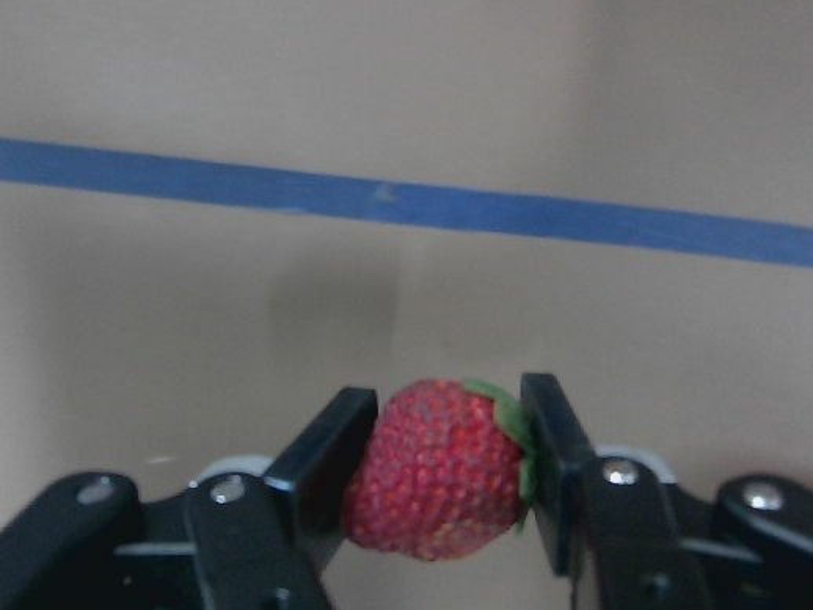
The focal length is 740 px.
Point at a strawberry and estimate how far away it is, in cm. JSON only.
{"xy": [441, 482], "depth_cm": 13.9}
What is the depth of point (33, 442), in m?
0.181
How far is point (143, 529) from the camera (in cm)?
10.0
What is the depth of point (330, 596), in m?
0.078
